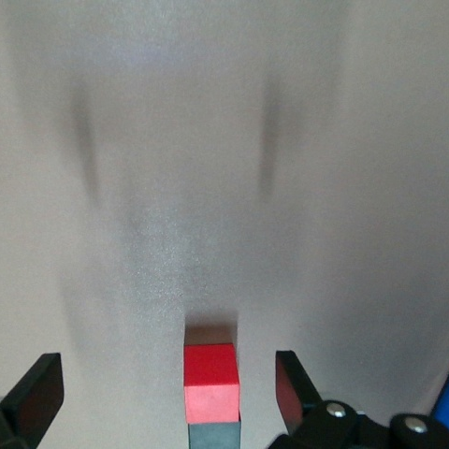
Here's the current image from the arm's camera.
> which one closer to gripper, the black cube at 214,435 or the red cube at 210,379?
red cube
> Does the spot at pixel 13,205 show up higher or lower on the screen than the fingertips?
higher
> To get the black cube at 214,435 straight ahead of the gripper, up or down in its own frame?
down
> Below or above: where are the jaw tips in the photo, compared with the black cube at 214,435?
above
